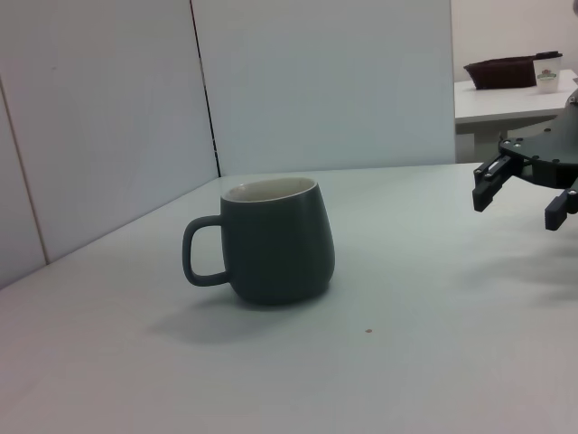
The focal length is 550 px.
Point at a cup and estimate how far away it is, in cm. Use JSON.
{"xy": [274, 221], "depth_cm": 41.6}
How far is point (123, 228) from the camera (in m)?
0.73
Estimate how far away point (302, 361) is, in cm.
35.5
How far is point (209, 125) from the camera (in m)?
0.94
